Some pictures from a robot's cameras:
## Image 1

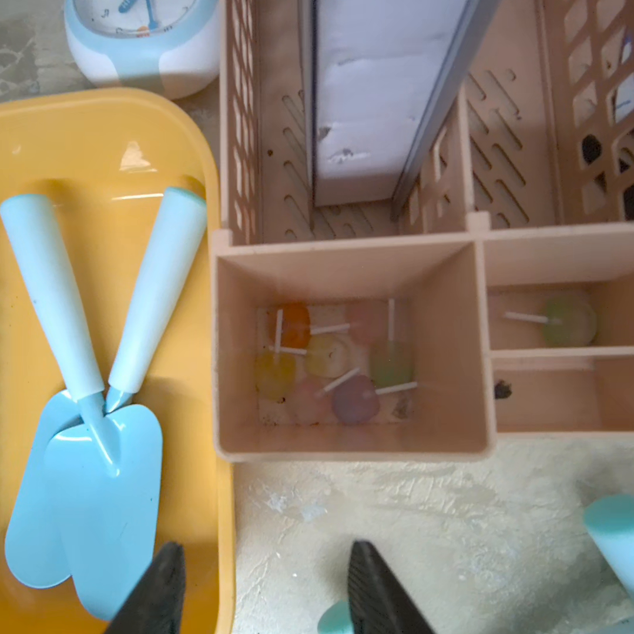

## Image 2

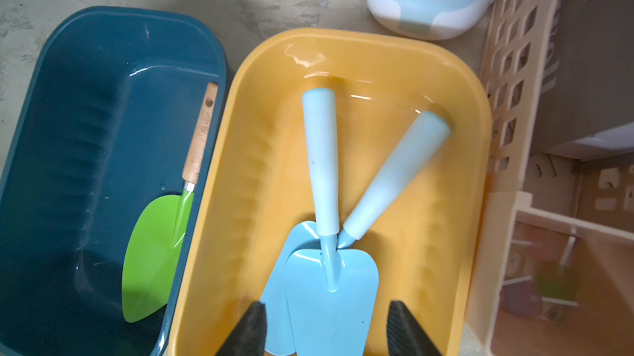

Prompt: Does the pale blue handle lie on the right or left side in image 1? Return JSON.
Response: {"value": "left"}

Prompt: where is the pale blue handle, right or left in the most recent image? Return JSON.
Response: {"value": "right"}

